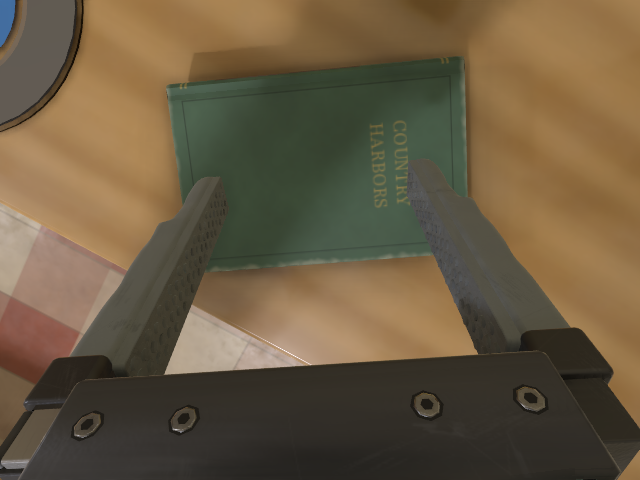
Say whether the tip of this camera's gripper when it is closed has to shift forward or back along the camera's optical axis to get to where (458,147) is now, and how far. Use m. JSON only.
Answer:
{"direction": "forward", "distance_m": 0.049}

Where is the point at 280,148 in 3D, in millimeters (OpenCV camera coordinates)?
(-23, -54, 218)

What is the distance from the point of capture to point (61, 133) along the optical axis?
0.250 m

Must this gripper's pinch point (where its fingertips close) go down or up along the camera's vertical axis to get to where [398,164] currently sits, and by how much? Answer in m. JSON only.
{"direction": "up", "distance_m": 0.020}

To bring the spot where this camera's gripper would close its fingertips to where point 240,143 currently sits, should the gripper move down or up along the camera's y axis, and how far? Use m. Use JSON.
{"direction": "up", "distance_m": 0.032}

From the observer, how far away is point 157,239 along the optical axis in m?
0.122

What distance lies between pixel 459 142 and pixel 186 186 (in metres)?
0.162

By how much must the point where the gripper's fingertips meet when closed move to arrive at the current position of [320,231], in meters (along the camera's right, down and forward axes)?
(0.002, 0.019, 0.059)

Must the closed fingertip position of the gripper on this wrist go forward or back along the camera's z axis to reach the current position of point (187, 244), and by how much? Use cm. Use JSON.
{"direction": "back", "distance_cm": 4.6}

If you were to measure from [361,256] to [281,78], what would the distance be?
113mm

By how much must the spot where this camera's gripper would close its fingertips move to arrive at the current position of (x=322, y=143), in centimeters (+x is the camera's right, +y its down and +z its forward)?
(0.3, -3.2, 5.1)

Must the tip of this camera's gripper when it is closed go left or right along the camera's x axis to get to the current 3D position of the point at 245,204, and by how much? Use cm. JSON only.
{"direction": "left", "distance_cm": 4.3}

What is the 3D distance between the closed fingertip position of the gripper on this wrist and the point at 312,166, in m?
0.056

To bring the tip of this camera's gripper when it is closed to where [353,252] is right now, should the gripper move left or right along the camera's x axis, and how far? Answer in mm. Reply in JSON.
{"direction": "right", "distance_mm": 22}

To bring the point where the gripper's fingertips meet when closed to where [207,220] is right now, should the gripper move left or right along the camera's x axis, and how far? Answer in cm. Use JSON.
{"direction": "left", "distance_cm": 4.1}

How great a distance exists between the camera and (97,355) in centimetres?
7.9

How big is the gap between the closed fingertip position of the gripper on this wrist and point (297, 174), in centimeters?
5.7

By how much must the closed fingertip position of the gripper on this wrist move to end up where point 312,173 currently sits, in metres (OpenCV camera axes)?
(-0.002, -0.015, 0.054)

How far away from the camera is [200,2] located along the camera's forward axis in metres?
0.235

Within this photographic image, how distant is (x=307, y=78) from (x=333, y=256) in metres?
0.104
